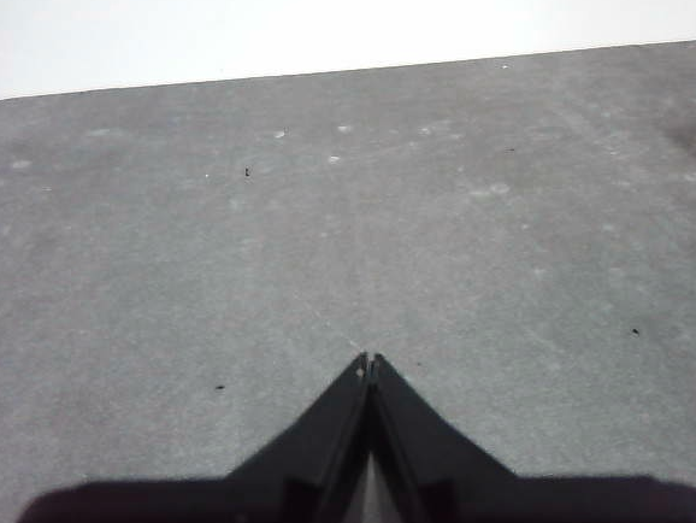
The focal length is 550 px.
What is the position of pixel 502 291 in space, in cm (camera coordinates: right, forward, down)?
(9.2, 32.1, 1.8)

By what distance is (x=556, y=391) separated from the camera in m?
0.256

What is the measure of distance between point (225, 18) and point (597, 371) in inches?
23.01

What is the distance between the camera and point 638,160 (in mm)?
448

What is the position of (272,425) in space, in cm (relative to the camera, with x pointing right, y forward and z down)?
(-3.4, 25.2, 7.5)

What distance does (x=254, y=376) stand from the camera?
0.278 meters

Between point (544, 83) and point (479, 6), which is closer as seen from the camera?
point (544, 83)

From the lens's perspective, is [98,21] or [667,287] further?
[98,21]

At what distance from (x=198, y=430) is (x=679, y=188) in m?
0.378

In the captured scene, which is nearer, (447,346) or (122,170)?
(447,346)

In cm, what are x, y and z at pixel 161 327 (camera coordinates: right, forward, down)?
(-10.5, 31.5, 3.7)

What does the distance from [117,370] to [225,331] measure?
0.057 metres

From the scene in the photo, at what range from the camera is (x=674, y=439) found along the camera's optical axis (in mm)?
230

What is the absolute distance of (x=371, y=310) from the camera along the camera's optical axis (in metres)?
0.314

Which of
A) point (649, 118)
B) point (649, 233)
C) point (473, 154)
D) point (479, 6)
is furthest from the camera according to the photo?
point (479, 6)

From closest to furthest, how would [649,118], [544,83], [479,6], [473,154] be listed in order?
[473,154] < [649,118] < [544,83] < [479,6]

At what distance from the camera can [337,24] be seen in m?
0.673

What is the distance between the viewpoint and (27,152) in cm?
54.3

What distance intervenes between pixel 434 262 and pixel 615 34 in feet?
1.824

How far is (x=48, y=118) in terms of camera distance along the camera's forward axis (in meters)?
0.615

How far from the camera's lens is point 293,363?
28.3 centimetres

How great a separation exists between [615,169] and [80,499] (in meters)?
0.466

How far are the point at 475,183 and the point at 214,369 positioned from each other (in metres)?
0.257
